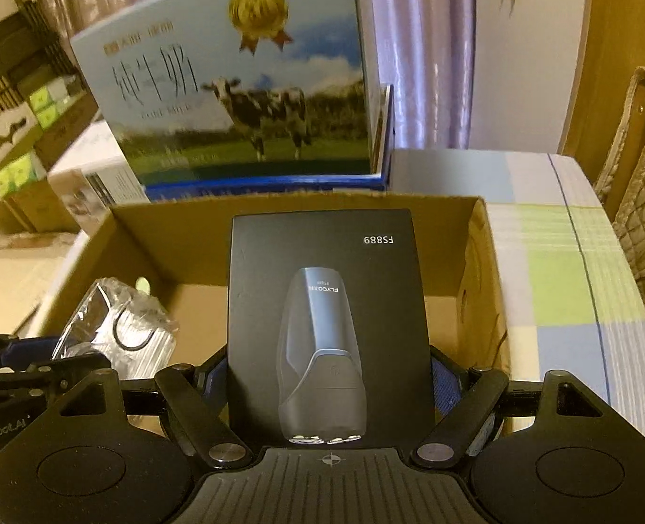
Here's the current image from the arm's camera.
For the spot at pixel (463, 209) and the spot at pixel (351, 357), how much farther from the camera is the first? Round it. The spot at pixel (463, 209) is farther by 12 cm.
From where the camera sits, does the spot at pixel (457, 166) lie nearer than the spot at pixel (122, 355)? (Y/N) N
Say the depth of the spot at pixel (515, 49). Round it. Roughly 59 cm.
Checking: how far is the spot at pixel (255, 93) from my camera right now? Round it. The camera is 27 cm from the spot at pixel (255, 93).
